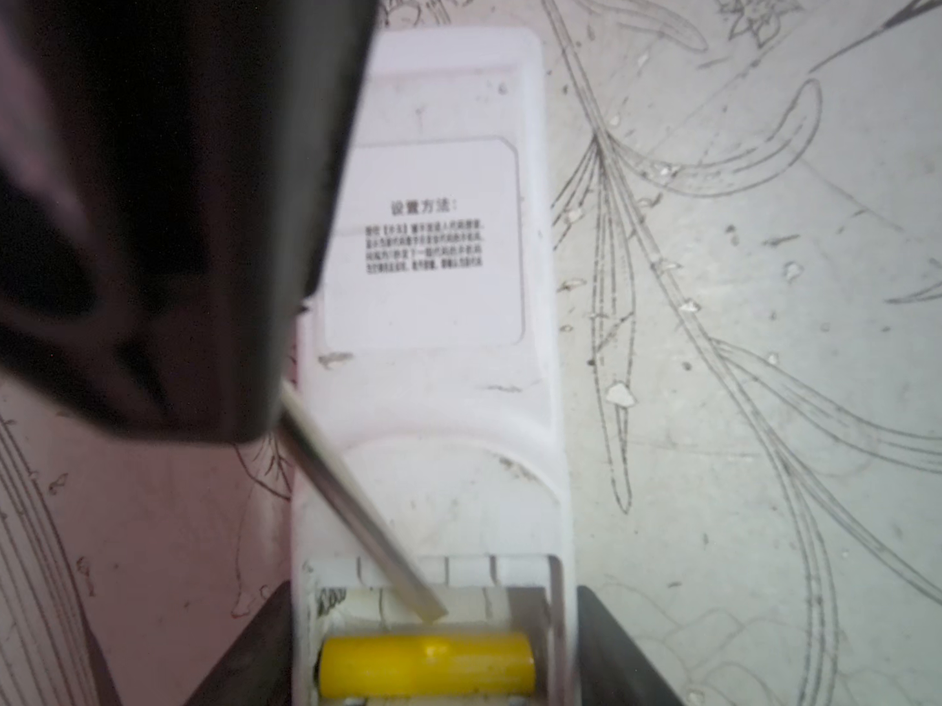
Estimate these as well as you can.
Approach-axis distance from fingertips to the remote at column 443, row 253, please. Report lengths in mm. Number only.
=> 28
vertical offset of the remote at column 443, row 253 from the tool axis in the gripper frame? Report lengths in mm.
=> up 66
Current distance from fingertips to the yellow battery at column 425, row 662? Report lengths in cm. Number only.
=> 1.0
